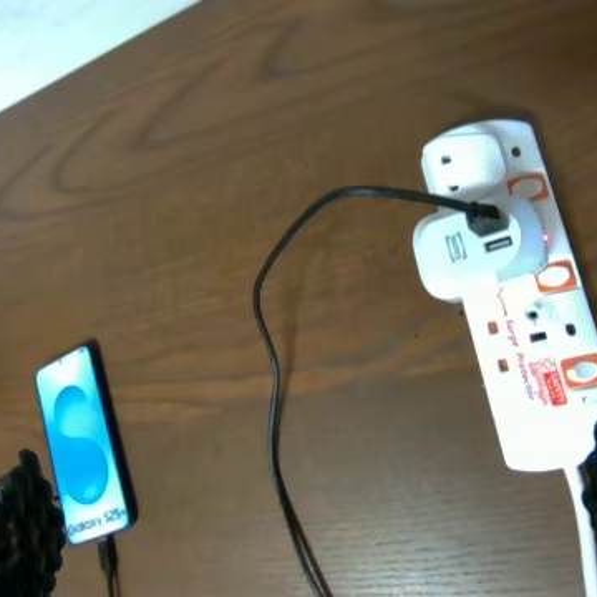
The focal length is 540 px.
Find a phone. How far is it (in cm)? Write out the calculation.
Location: (88, 463)
Opposite edges: (62, 356), (105, 535)
Apparent size = sqrt((105 - 62)**2 + (535 - 356)**2) = 184 px
True size ~ 15.7 cm
Distance from the camera = focal length * true size / apparent size = 540 * 15.7 / 184 = 46.1 cm
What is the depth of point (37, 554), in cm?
9.1
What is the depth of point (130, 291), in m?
0.464
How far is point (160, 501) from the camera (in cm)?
42.6
